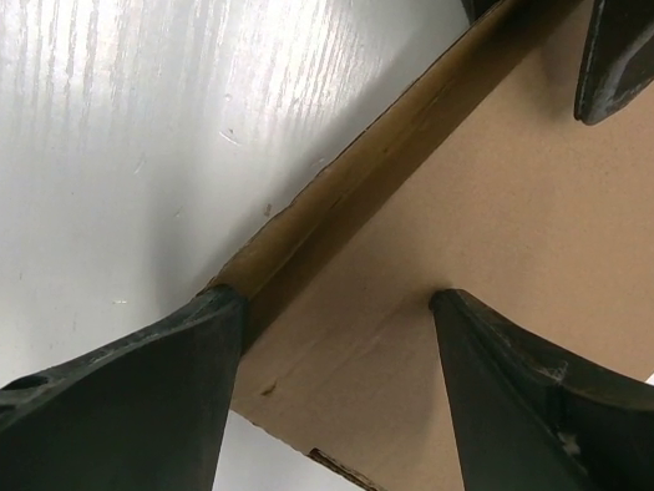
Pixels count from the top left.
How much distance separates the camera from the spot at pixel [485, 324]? 106 millimetres.
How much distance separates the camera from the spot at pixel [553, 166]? 142 millimetres.
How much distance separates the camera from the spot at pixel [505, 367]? 89 millimetres.
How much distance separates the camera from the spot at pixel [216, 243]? 162 millimetres.
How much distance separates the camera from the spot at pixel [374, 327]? 146 millimetres.
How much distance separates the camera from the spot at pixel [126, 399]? 73 millimetres.
